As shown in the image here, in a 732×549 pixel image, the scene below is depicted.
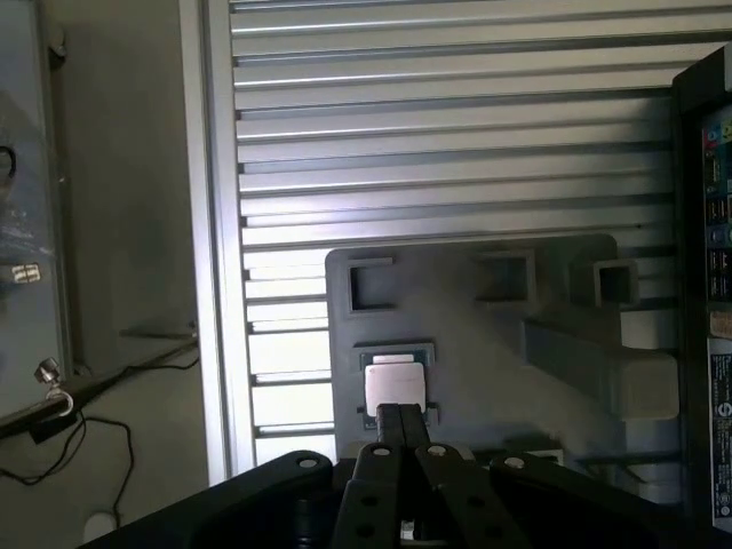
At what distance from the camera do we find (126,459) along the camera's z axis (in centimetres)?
115.4

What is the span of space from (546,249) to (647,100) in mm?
135

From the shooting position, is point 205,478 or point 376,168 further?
point 205,478

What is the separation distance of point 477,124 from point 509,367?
0.180 metres

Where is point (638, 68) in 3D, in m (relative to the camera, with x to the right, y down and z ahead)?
(0.201, -0.156, 0.327)

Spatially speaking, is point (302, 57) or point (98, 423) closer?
point (302, 57)

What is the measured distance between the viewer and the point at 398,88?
32.9 cm

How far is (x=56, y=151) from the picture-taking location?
3.659 ft

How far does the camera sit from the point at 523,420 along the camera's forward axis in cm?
32.9

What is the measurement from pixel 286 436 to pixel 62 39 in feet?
4.219

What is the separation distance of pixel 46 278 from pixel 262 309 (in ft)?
3.140

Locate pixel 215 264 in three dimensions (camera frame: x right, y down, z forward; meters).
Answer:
(-0.111, -0.011, 0.333)

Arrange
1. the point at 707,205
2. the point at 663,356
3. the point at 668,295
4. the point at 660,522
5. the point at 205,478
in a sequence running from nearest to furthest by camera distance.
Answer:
the point at 660,522, the point at 663,356, the point at 707,205, the point at 668,295, the point at 205,478

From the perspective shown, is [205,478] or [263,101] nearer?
[263,101]

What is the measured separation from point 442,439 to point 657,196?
24.1 cm

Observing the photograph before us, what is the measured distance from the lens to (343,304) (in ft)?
1.058

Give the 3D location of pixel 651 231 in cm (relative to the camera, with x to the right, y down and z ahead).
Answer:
(21.3, -3.6, 33.3)

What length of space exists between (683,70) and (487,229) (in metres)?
0.184

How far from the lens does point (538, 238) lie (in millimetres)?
327

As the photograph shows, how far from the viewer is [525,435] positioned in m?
0.329

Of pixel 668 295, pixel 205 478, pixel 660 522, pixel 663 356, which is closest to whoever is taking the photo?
pixel 660 522

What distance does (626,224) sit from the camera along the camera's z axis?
0.332 meters

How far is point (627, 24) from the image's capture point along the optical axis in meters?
0.326
